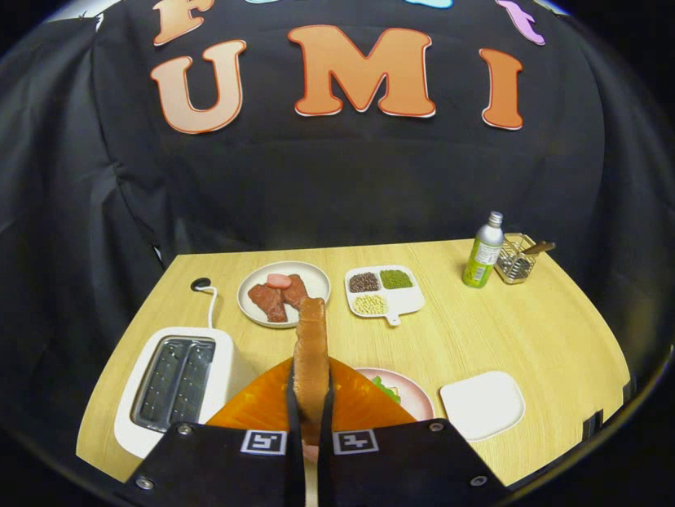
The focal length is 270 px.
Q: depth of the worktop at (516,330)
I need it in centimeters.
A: It's roughly 45.6 centimeters from the lens.
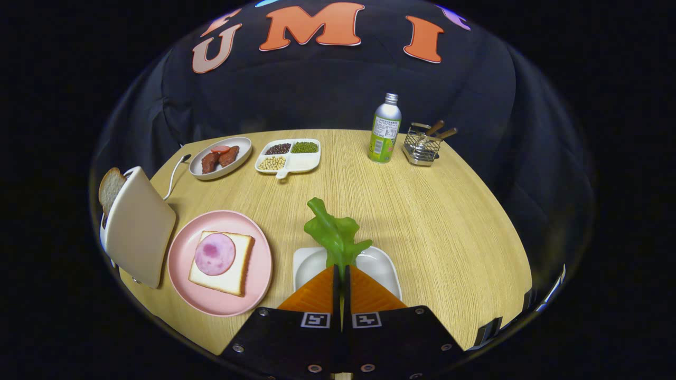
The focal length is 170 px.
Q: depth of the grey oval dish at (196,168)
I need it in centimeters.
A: It's roughly 37.4 centimeters from the lens.
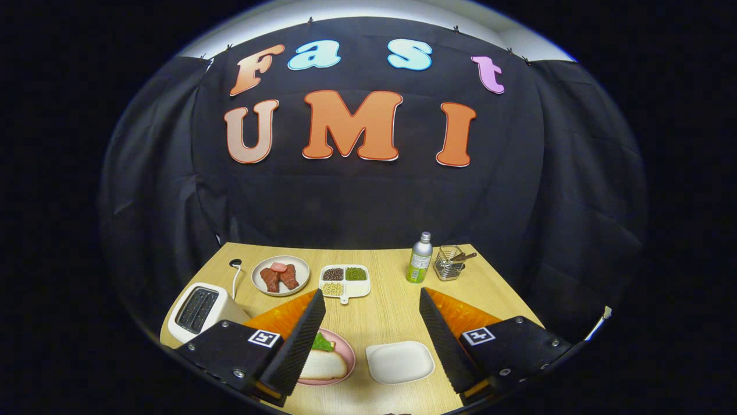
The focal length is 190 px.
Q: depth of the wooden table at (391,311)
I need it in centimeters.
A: It's roughly 45.7 centimeters from the lens.
